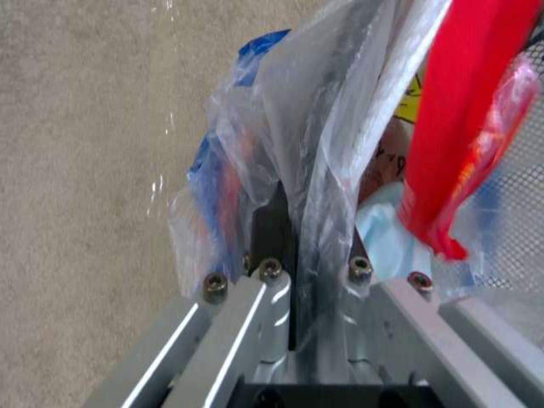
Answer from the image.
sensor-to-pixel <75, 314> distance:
378 millimeters
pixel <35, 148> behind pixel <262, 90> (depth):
234 millimeters
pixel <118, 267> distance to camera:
401 millimeters
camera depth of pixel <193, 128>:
435 millimeters
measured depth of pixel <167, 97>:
416 millimeters
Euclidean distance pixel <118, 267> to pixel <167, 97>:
201 millimeters
